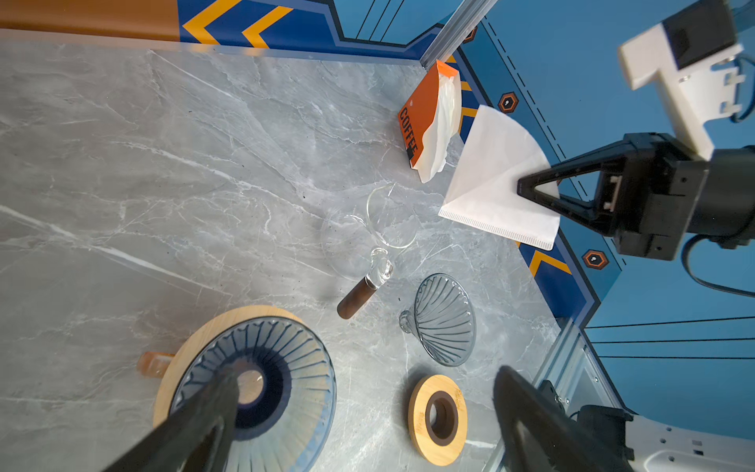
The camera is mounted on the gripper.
Which word wrongly describes where the white coffee filter is relative to the brown handle, right or left?
Left.
When the brown handle and the white coffee filter are slid together sideways, which edge of the brown handle makes contact, right or left?
Right.
